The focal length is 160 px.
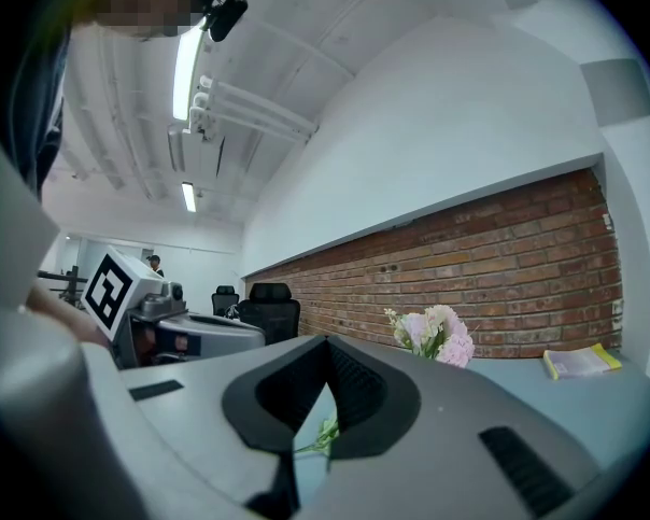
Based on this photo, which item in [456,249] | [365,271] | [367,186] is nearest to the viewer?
[456,249]

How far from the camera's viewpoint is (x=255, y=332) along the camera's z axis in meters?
0.15

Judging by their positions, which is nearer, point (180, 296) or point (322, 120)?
point (180, 296)

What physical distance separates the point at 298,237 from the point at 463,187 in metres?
1.35

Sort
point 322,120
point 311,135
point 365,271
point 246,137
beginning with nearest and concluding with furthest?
point 365,271
point 322,120
point 311,135
point 246,137

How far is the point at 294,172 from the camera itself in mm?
1929

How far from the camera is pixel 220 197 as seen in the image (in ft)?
11.03

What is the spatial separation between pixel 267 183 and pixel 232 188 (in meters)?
0.84

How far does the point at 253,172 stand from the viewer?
8.864ft

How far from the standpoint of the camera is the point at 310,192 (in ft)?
4.89

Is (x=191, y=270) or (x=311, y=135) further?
(x=191, y=270)

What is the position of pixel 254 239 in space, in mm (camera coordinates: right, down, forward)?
(-1492, -429, 3275)

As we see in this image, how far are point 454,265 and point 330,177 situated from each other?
3.546 feet

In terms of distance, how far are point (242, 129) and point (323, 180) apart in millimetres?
1685

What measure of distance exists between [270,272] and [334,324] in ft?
5.60

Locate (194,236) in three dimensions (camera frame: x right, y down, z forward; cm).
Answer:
(-377.2, -66.7, 394.8)

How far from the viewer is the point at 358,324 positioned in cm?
102.5

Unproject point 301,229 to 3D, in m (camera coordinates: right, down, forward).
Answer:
(-0.222, -0.288, 1.528)

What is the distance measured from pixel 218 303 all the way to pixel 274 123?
2.93 metres

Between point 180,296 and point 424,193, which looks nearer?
point 180,296

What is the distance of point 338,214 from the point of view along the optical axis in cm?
110.6

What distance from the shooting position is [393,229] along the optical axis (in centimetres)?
89.2

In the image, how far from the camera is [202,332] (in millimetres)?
114
